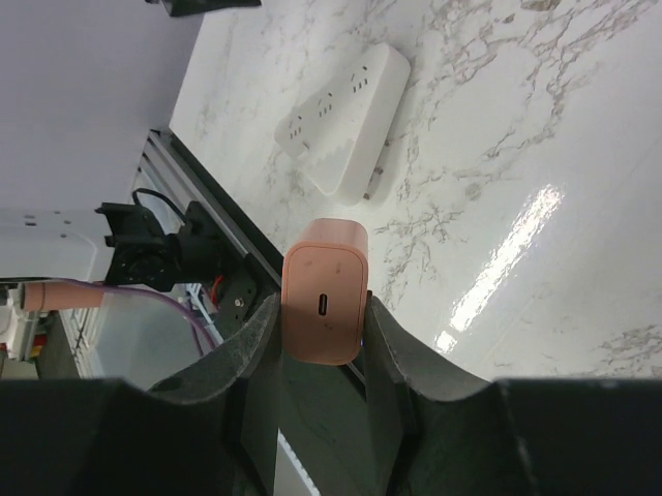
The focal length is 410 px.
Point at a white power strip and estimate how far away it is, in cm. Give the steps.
Pixel: (334, 133)
Edges: (305, 173), (406, 83)
Span in pixels = √((406 − 305)² + (173 − 83)²) = 135 px
Physical span ≈ 11.7 cm
Depth = focal length × physical span ÷ span in pixels = 410 × 11.7 ÷ 135 = 35.5 cm
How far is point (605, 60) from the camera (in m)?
0.25
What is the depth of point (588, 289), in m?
0.25
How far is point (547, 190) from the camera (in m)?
0.27
